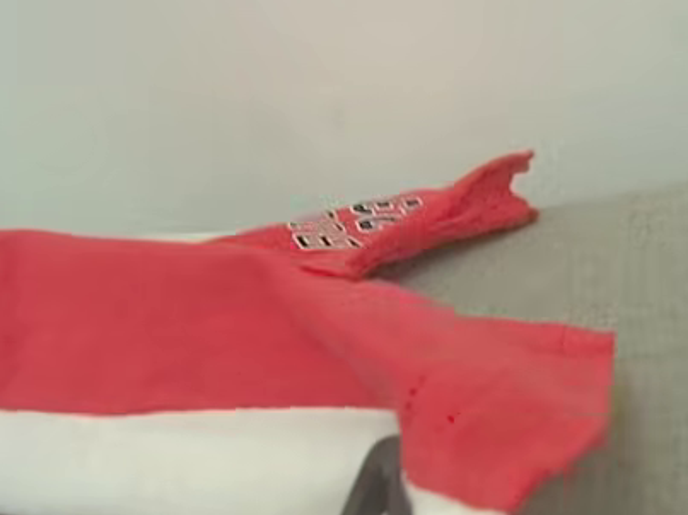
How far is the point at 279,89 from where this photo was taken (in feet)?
1.581

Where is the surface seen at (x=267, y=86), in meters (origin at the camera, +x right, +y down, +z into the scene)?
(-0.039, -0.089, 0.483)

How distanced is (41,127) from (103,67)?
6.1cm

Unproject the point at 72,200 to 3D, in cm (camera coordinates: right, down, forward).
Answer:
(-16.6, -3.2, 56.2)

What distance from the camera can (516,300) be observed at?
10.60 inches

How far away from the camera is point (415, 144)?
0.474 meters

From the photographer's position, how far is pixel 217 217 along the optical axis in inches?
21.13

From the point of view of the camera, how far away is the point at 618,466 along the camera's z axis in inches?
7.40

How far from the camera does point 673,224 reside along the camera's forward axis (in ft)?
0.918

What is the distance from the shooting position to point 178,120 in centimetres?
51.1

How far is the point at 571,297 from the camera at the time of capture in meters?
0.260

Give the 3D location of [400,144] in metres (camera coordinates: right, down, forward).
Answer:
(0.031, -0.060, 0.477)

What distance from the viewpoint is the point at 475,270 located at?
0.985 ft
